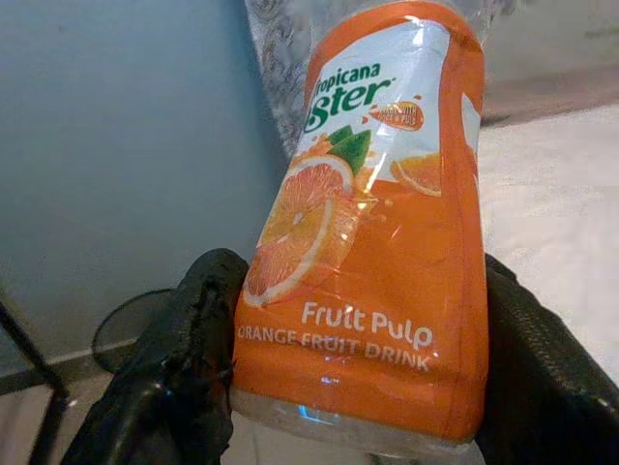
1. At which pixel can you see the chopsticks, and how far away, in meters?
Not in the image.
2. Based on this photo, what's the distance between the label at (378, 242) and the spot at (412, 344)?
0.018 metres.
